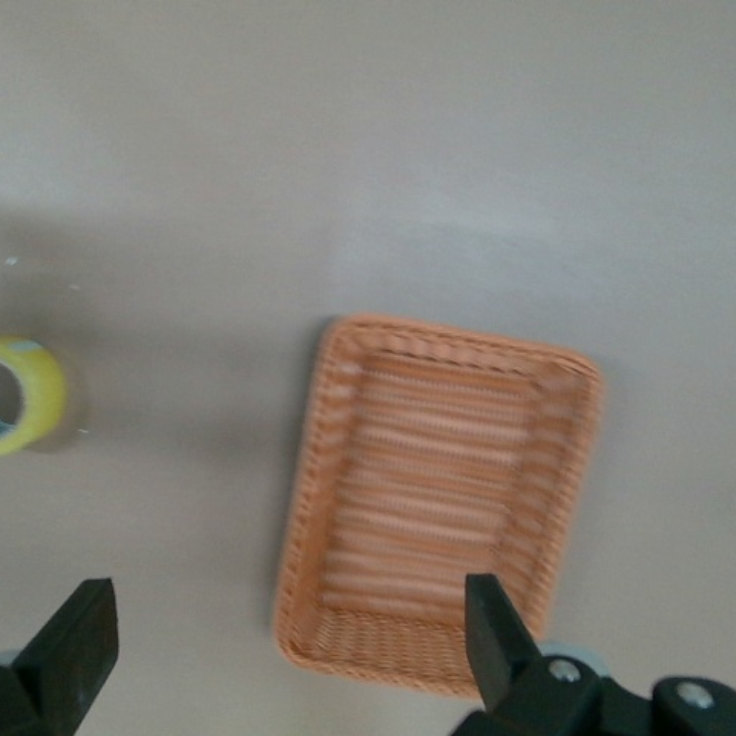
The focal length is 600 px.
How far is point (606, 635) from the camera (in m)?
0.604
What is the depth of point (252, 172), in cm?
55.1
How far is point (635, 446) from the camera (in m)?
0.573
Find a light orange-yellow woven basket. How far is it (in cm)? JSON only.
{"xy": [446, 440], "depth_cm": 57.8}
